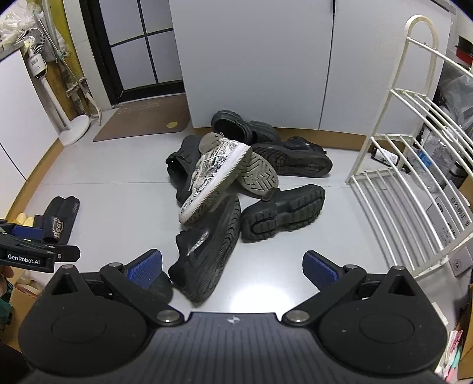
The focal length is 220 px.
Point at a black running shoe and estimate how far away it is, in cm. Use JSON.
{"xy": [291, 209], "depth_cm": 57.4}
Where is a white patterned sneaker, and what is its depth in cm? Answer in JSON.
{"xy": [217, 168], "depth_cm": 60.1}
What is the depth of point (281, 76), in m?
0.621
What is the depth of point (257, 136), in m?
0.738
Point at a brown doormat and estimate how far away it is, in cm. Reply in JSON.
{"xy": [160, 115], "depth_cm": 110.5}
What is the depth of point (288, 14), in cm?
44.6
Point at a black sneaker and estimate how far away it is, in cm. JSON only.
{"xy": [227, 123], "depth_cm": 72.7}
